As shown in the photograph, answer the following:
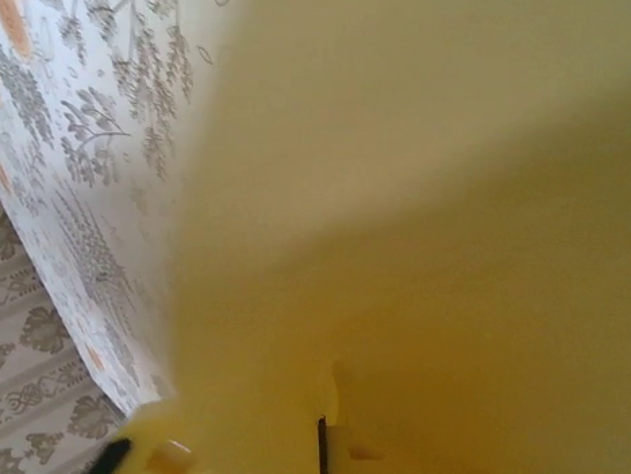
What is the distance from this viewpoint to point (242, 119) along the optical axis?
0.342ft

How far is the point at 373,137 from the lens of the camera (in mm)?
77

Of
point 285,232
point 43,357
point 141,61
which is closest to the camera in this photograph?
point 285,232

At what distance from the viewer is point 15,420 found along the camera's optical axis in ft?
2.246

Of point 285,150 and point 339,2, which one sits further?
point 285,150

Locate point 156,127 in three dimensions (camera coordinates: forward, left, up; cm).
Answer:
(14.2, 4.3, 2.9)

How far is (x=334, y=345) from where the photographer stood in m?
0.114

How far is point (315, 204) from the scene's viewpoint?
97 millimetres

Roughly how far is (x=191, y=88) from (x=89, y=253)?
22.0 cm

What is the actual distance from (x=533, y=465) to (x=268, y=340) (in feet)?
0.263

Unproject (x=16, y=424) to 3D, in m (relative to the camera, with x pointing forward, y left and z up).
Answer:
(0.685, 0.395, -0.249)

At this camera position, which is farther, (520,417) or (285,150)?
(285,150)

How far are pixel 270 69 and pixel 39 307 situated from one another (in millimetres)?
722

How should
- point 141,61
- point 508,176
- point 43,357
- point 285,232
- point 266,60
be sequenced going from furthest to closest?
point 43,357
point 141,61
point 285,232
point 266,60
point 508,176

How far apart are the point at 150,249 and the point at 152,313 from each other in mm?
57

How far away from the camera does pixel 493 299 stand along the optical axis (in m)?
0.072

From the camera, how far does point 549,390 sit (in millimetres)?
71

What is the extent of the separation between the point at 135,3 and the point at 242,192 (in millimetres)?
50

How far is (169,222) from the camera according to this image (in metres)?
0.167

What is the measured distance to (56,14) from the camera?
0.552ft

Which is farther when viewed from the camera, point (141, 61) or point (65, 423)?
point (65, 423)

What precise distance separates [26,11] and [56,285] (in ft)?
1.332

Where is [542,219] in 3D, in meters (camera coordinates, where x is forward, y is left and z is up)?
(0.061, -0.026, 0.002)
